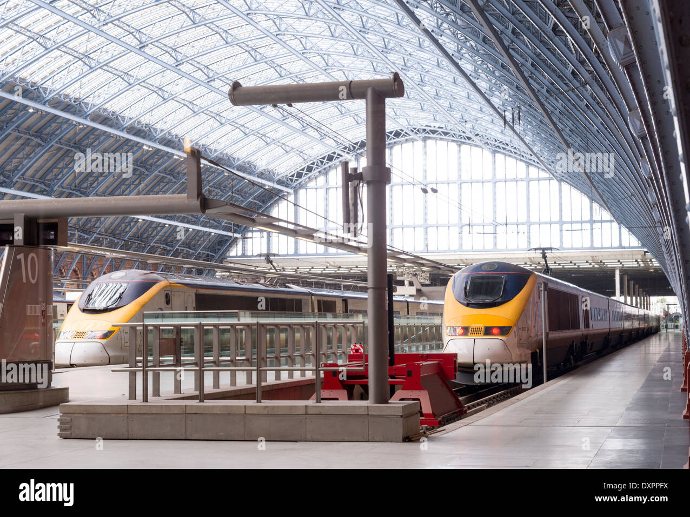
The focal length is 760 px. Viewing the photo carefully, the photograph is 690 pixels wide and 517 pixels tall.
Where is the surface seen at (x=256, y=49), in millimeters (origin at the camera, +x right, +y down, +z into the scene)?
(-5100, -12071, 43645)

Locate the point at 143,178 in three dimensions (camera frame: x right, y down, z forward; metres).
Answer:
(-14.20, -5.63, 53.19)

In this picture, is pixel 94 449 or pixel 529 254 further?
pixel 529 254

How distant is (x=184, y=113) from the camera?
48.0 metres

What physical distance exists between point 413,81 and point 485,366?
3048cm

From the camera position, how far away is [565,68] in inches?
768

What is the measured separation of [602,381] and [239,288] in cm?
1454

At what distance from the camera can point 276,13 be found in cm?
3793

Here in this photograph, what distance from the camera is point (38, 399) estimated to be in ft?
41.9

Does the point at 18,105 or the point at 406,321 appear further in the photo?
the point at 18,105

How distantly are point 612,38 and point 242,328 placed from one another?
8506mm

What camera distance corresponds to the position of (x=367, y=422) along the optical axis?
914 cm

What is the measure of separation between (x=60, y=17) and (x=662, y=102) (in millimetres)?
34284

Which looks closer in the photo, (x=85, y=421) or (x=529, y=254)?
(x=85, y=421)

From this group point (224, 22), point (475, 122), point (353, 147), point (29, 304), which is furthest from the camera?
point (353, 147)

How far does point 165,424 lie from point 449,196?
178 feet

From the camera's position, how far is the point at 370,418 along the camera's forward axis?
9133 millimetres

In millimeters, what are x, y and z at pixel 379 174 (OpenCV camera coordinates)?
(441, -1066, 9563)

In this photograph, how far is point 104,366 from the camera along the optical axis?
2272 centimetres

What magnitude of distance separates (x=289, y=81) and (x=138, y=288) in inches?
1093

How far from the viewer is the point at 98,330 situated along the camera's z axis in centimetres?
2330

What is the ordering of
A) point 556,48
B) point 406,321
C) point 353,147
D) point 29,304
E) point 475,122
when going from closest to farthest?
1. point 29,304
2. point 556,48
3. point 406,321
4. point 475,122
5. point 353,147
